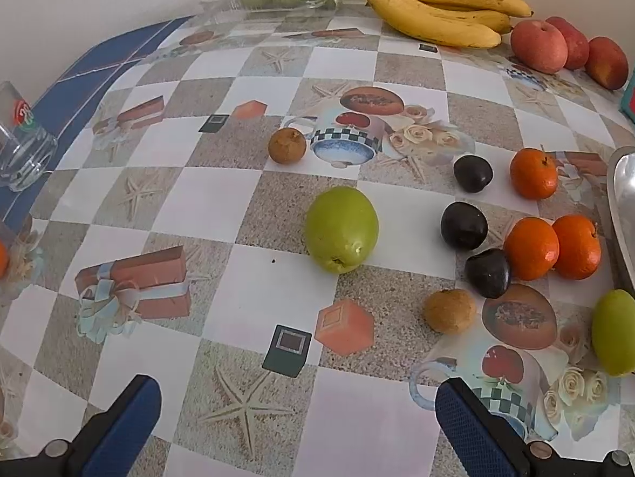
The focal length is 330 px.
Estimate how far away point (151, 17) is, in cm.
43.1
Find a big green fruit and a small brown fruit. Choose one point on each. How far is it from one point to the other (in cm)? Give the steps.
Big green fruit: pixel (342, 225), depth ≈ 15.7 cm
Small brown fruit: pixel (450, 310), depth ≈ 14.7 cm
Offset across the image ≈ 6.6 cm
Depth offset = 15.7 - 14.7 = 1.0 cm
Total distance = √(offset across the image² + depth offset²) = √(6.6² + 1.0²) = 6.7 cm
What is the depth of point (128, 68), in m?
0.356
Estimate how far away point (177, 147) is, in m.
0.251
